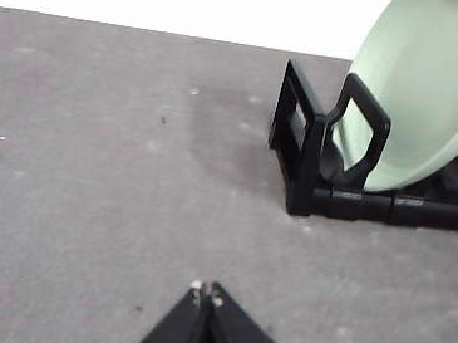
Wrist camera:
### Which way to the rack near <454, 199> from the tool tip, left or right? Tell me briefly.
The rack near <454, 199>? right.

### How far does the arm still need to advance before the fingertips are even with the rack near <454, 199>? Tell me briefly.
About 0.297m.

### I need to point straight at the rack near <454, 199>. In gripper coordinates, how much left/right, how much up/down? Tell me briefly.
The gripper should go 0.192m right and 0.092m down.

